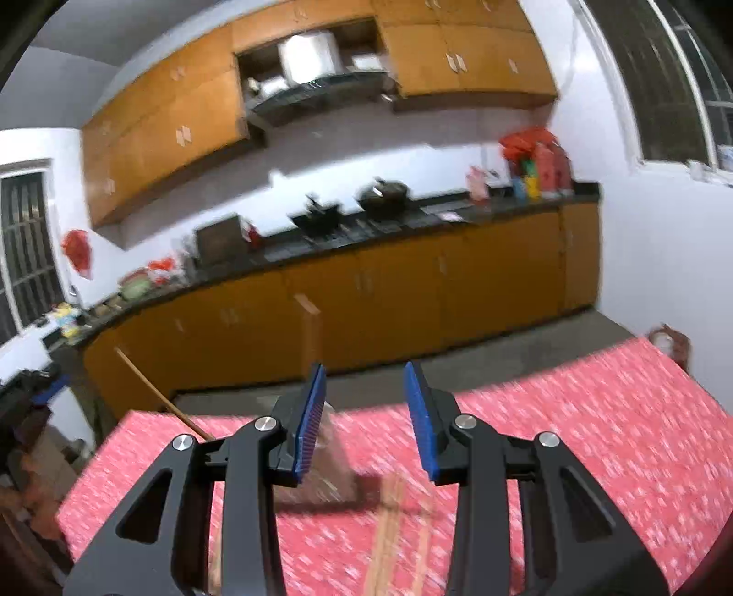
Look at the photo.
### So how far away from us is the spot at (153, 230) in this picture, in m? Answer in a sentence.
The spot at (153, 230) sits about 1.82 m away.

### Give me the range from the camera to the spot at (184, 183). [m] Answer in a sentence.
It's 1.71 m away.

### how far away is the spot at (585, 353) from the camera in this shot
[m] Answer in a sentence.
The spot at (585, 353) sits about 1.19 m away.

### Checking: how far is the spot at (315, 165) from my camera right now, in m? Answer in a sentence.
It's 1.71 m away.

